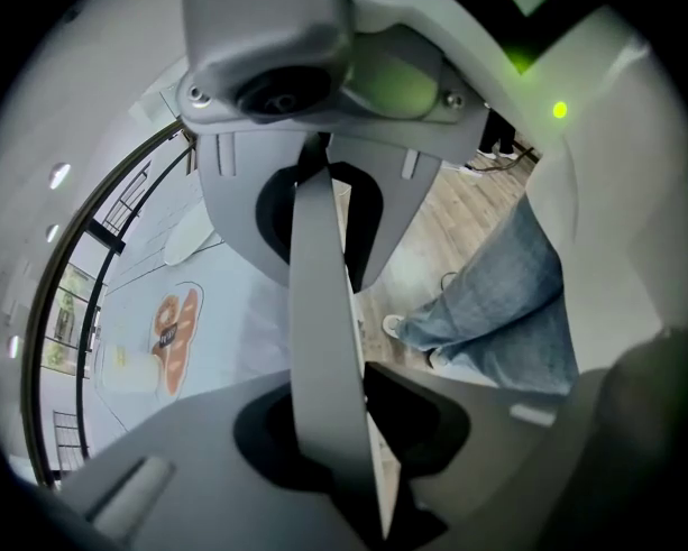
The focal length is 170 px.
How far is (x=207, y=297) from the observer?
0.533 feet

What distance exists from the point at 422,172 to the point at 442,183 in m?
1.563

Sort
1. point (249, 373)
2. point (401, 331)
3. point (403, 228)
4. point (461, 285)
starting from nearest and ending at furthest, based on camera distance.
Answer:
point (403, 228) < point (249, 373) < point (461, 285) < point (401, 331)

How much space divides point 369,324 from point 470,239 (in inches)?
33.76

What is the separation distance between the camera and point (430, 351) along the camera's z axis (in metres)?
0.727

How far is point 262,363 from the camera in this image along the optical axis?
4.87 inches

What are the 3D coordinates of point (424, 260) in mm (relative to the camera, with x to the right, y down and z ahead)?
(471, -86, 928)

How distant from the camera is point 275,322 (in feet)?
0.457

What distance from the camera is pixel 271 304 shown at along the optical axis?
0.148 metres

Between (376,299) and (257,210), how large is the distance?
0.846 metres

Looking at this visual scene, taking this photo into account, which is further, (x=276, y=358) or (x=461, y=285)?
(x=461, y=285)

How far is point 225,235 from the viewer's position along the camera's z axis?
8.2 centimetres

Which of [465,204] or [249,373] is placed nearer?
[249,373]

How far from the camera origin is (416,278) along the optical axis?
2.917ft

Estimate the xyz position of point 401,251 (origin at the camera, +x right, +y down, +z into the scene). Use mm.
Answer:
(342, -142, 977)

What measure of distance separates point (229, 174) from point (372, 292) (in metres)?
0.872

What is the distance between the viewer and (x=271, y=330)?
5.36 inches

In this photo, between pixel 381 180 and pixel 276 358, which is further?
pixel 276 358

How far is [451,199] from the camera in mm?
1114

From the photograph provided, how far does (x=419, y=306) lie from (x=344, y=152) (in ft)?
2.883

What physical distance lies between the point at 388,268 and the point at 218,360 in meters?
0.903

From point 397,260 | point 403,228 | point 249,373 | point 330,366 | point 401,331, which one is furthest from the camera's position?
point 397,260

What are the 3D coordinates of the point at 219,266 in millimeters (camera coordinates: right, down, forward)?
(-153, -12, 180)
